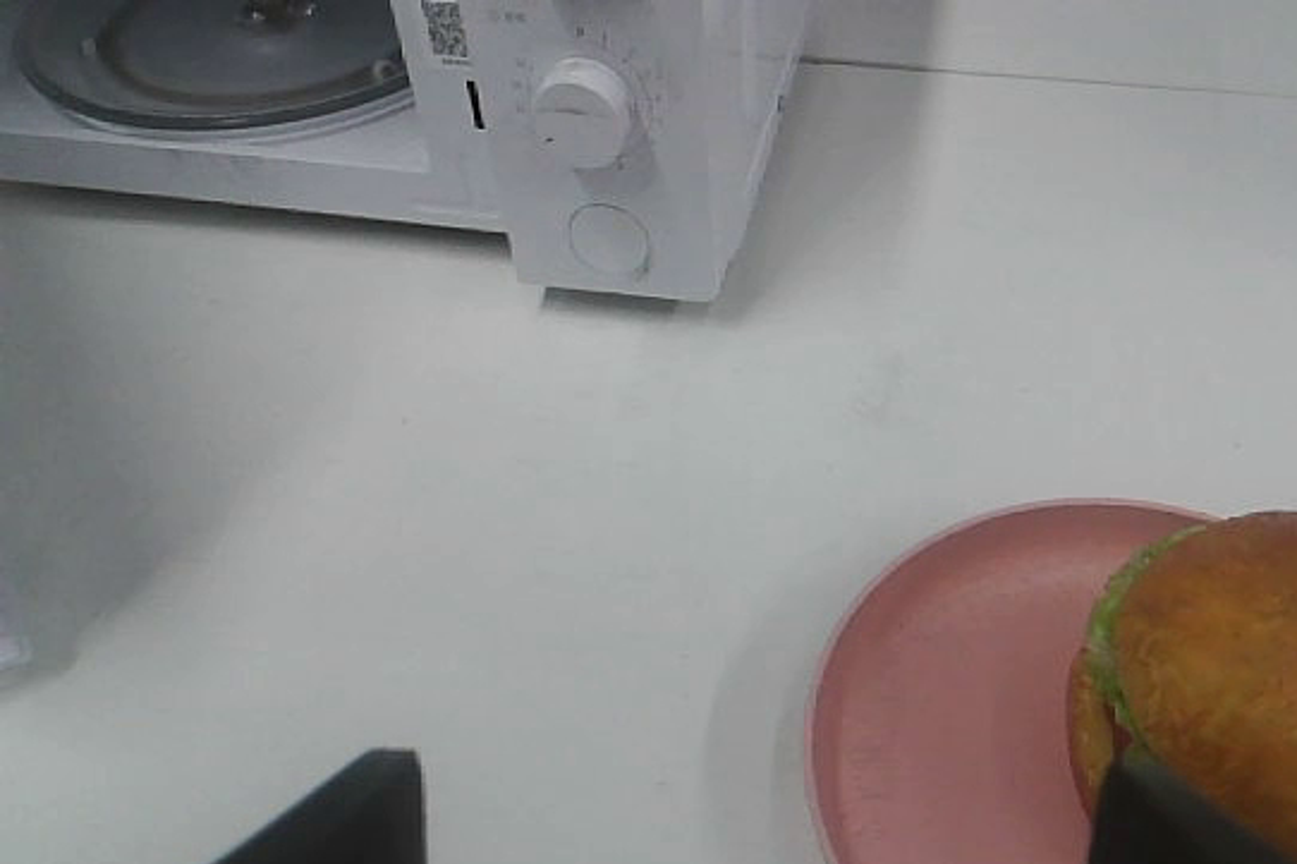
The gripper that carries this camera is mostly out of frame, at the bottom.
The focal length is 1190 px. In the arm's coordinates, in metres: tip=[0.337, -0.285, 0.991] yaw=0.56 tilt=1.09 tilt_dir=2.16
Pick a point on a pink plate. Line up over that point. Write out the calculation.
Pink plate: at (958, 767)
Going straight down, the gripper lands: below the picture
Gap right in the picture ≈ 0.056 m
Gap up in the picture ≈ 0.138 m
Picture right, in the arm's axes = (cos(yaw), sin(yaw)) = (cos(0.56), sin(0.56)) = (0.847, 0.531)
Picture up, in the arm's axes = (-sin(yaw), cos(yaw)) = (-0.531, 0.847)
Move = gap right × picture right + gap up × picture up = 0.056 × (0.847, 0.531) + 0.138 × (-0.531, 0.847) = (-0.026, 0.147) m
New position = tip + move = (0.337, -0.285) + (-0.026, 0.147) = (0.311, -0.138) m
Length of the move = √((-0.026)² + 0.147²) = 0.149 m
Already lined up (within 0.02 m)? 0.149 ≥ 0.02, so no
